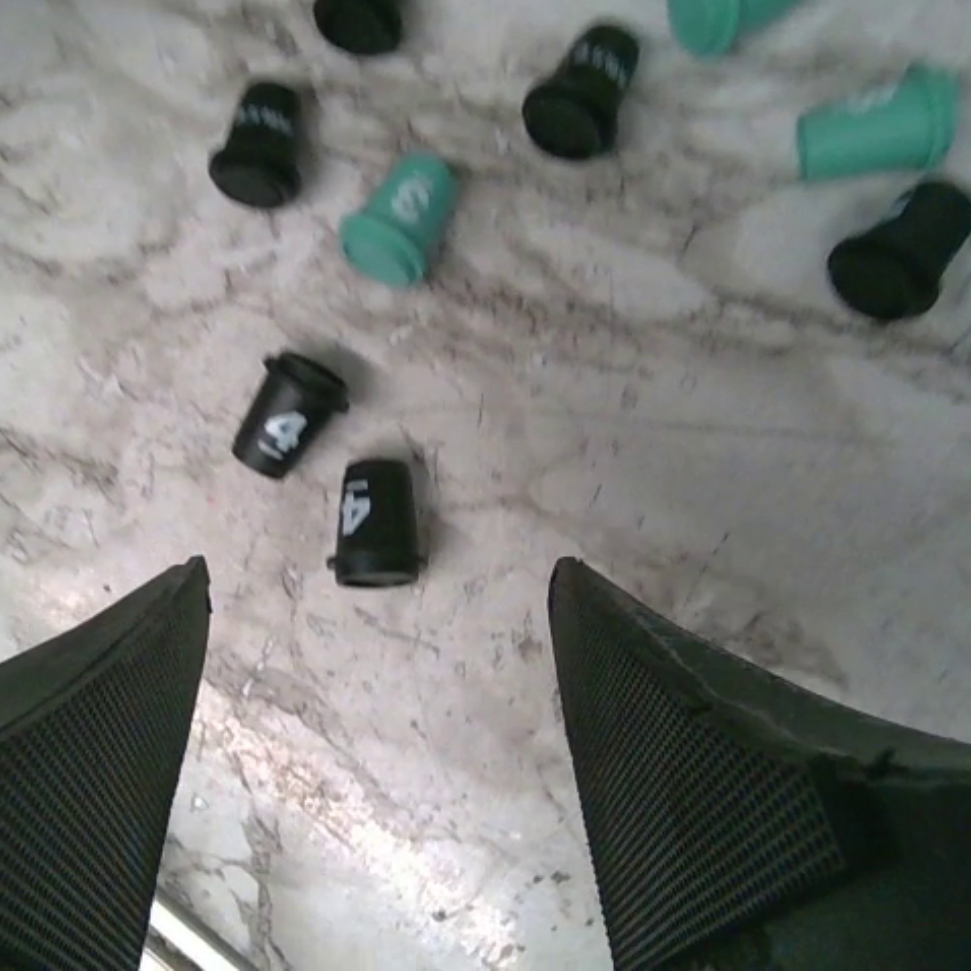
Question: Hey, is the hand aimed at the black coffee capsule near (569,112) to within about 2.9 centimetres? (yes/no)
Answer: No

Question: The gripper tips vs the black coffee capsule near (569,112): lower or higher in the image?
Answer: In the image, the gripper tips appear lower than the black coffee capsule near (569,112).

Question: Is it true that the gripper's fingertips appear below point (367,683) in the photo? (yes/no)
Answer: No.

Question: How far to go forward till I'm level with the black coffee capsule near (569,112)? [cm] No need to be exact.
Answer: Around 20 centimetres to go.

